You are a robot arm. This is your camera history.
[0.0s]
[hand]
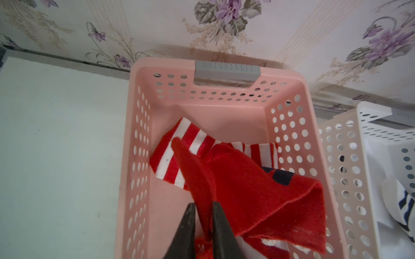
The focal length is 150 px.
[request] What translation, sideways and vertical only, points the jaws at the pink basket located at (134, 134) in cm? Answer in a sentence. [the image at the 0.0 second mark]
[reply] The lateral and vertical move bringing the gripper in line with the pink basket located at (134, 134) is 6.7 centimetres to the left and 1.9 centimetres up.
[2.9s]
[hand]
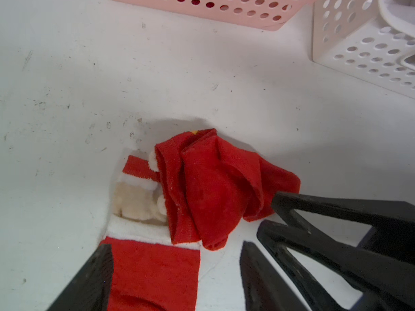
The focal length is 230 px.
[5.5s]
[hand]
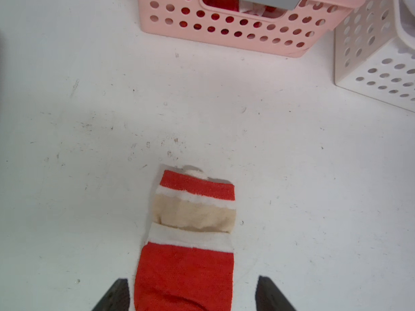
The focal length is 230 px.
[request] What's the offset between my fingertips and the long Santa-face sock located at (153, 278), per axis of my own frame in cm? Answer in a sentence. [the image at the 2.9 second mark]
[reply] The fingertips will meet the long Santa-face sock located at (153, 278) after a gripper-frame move of 1.9 centimetres to the left, 8.9 centimetres down and 4.5 centimetres forward.
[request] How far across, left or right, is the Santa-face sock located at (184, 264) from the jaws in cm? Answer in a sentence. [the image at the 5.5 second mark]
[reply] With respect to the gripper tips, the lateral displacement of the Santa-face sock located at (184, 264) is 0.9 centimetres to the left.
